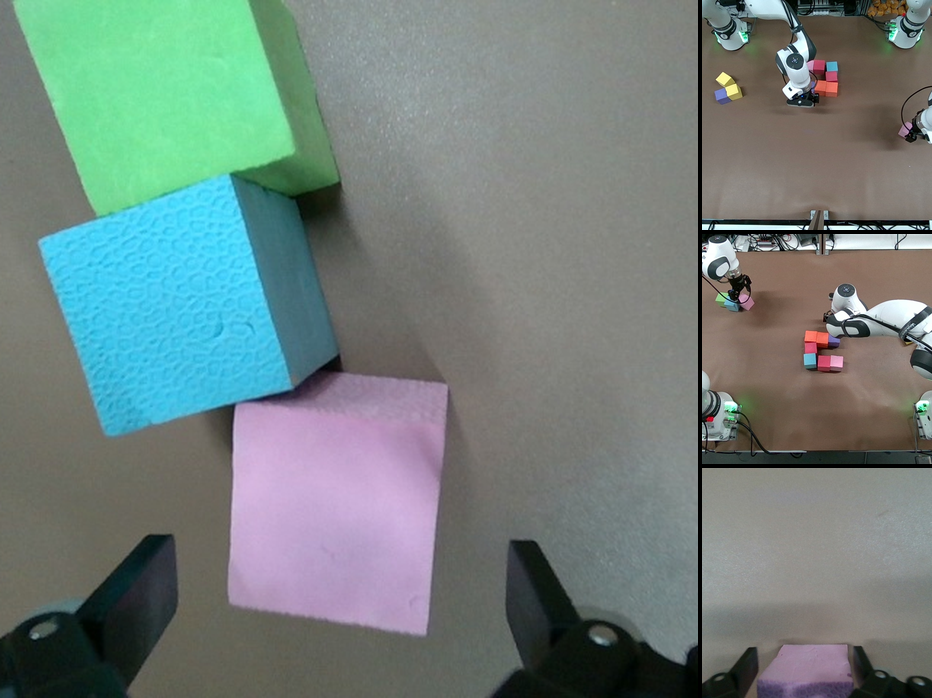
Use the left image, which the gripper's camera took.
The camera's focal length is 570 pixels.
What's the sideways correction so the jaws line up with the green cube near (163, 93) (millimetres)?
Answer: left: 45 millimetres
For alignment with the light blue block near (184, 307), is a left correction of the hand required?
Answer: yes
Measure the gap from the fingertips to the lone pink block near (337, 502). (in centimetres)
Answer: approximately 2.3 centimetres
